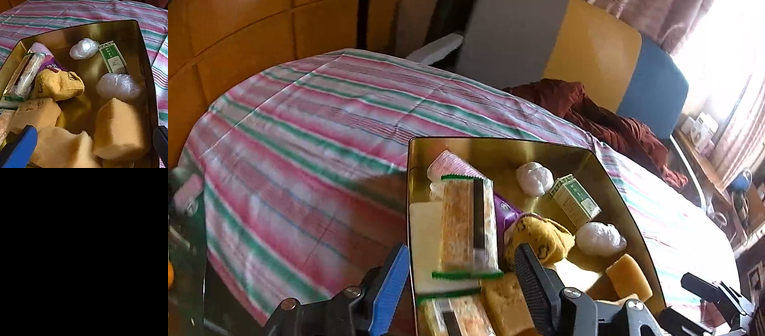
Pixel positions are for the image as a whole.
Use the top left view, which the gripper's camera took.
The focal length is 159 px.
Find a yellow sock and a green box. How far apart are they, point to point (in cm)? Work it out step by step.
Yellow sock: pixel (60, 85), depth ≈ 23.2 cm
Green box: pixel (112, 58), depth ≈ 25.7 cm
Offset in the image plane ≈ 9.2 cm
Depth offset = 25.7 − 23.2 = 2.5 cm
Total distance = √(offset in the image plane² + depth offset²) = √(9.2² + 2.5²) = 9.5 cm
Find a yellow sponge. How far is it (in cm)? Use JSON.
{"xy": [119, 131], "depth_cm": 15.1}
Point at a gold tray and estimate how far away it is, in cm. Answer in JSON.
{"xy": [108, 34], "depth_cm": 31.3}
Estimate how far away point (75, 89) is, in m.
0.234
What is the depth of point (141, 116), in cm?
17.7
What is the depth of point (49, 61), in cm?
30.4
